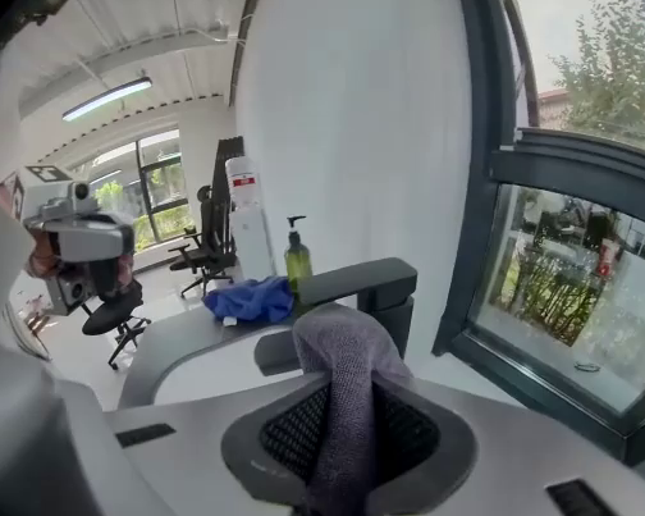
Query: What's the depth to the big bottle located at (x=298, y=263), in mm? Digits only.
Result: 433
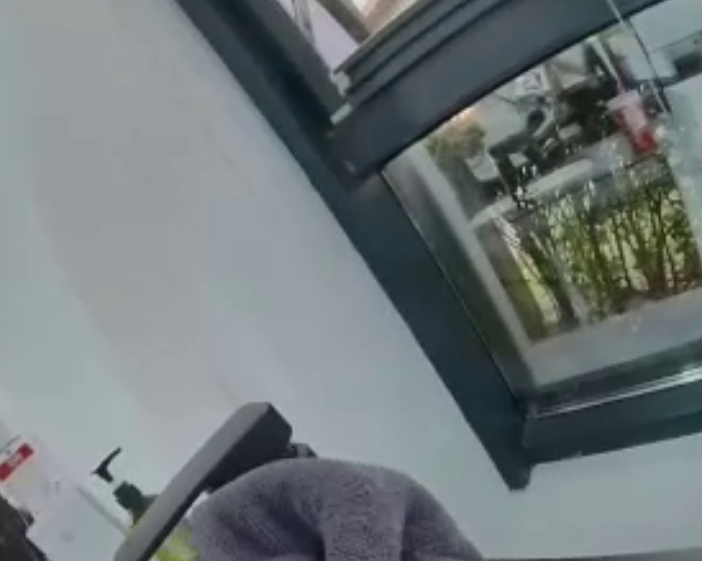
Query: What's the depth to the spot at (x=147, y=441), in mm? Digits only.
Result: 592
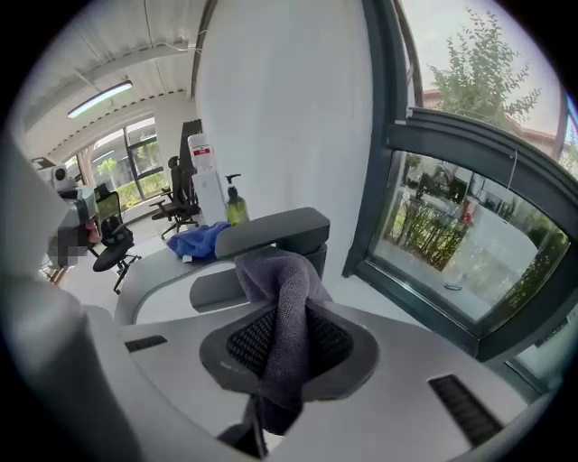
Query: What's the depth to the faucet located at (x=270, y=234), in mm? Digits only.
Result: 110
